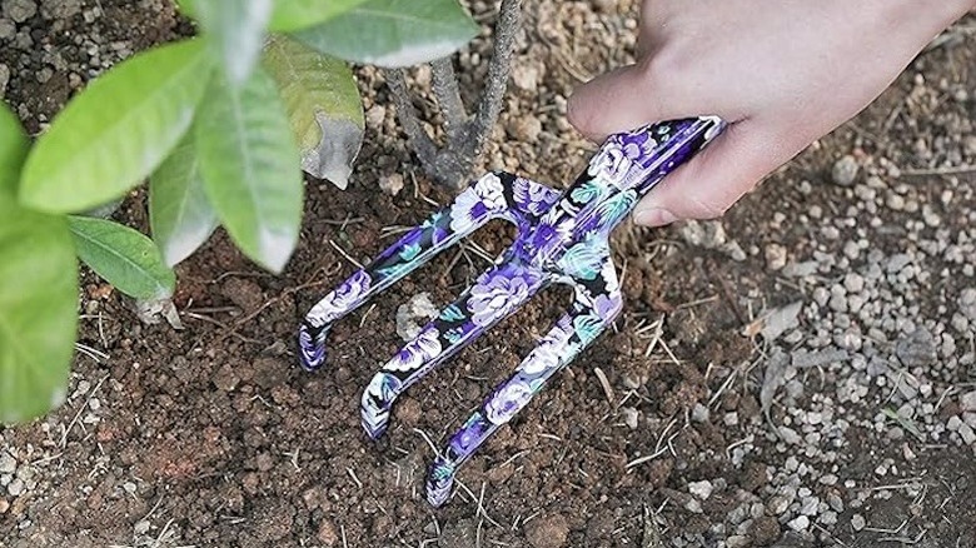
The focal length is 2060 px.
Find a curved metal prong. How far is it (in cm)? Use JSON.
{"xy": [423, 249], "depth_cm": 72.6}
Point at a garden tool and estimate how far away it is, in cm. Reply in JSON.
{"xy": [512, 278], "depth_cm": 72.5}
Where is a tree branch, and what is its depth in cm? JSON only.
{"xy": [411, 118], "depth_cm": 76.9}
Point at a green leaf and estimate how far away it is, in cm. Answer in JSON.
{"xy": [250, 168], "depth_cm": 57.6}
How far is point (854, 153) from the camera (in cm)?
87.5
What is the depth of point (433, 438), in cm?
74.8
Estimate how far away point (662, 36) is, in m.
0.723
